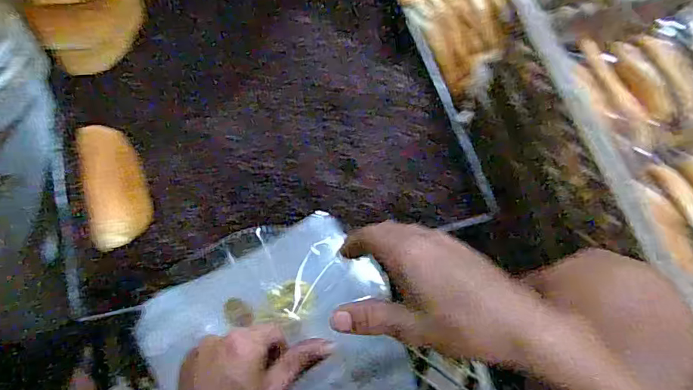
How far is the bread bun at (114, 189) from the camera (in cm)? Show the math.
Edges: (101, 125), (121, 247)
Physical span ~ 13.5 cm
Span in pixels = sqrt((121 - 101)**2 + (247 - 125)**2) = 124 px
Focal length ~ 490 px
Distance = focal length * physical span / span in pixels = 490 * 13.5 / 124 = 53.3 cm
